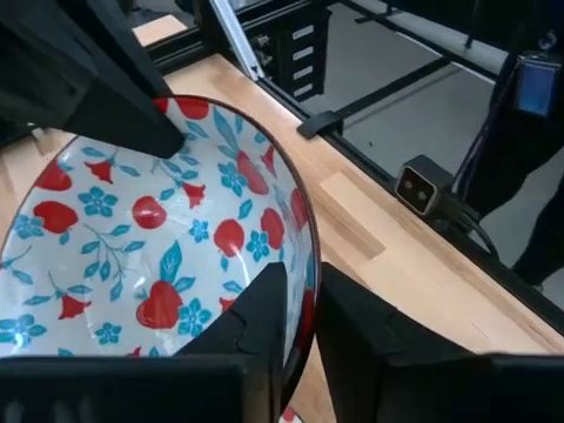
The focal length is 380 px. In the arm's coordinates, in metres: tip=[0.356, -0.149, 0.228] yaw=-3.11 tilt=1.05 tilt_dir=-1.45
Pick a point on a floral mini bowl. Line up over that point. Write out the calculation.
Floral mini bowl: pixel (148, 234)
Where the gripper would land: (302, 281)
Offset right in the image ≈ -0.064 m
Offset up in the image ≈ 0.039 m
Image right, in the arm's axes = (cos(yaw), sin(yaw)) = (cos(-3.11), sin(-3.11)) = (-1.000, -0.032)
Image up, in the arm's axes = (-sin(yaw), cos(yaw)) = (0.032, -1.000)
Move = offset right × image right + offset up × image up = -0.064 × (-1.000, -0.032) + 0.039 × (0.032, -1.000) = (0.065, -0.037) m
Goal = tip + move = (0.356, -0.149) + (0.065, -0.037) = (0.421, -0.186) m
Distance to move = √(0.065² + (-0.037)²) = 0.075 m
Already lined up (within 0.02 m)? 0.075 ≥ 0.02, so no
